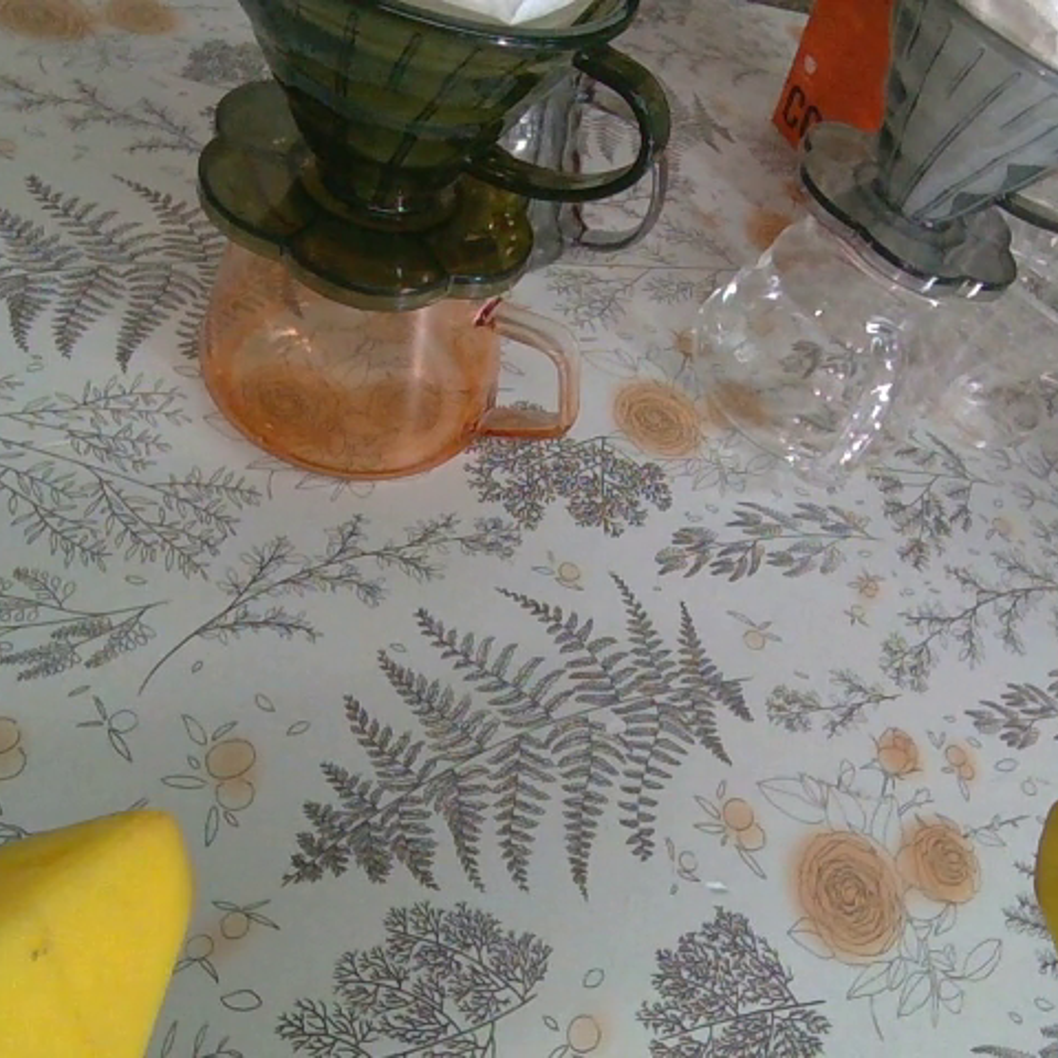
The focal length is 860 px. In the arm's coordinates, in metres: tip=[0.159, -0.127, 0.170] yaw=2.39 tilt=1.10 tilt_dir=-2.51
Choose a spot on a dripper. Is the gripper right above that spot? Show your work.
Dripper: at (415, 91)
Going straight down, the gripper lands at: (396, 1012)
Gap right in the picture ≈ -0.038 m (measured in the arm's xy plane; from this camera angle, the point appears right of the landing spot)
Gap up in the picture ≈ 0.161 m
Picture right, in the arm's axes = (cos(yaw), sin(yaw)) = (cos(2.39), sin(2.39)) = (-0.731, 0.683)
Picture up, in the arm's axes = (-sin(yaw), cos(yaw)) = (-0.683, -0.731)
Move = gap right × picture right + gap up × picture up = -0.038 × (-0.731, 0.683) + 0.161 × (-0.683, -0.731) = (-0.082, -0.144) m
Goal = tip + move = (0.159, -0.127) + (-0.082, -0.144) = (0.077, -0.271) m
Distance to move = √((-0.082)² + (-0.144)²) = 0.166 m
Lined up (within 0.02 m)? 0.166 ≥ 0.02, so no
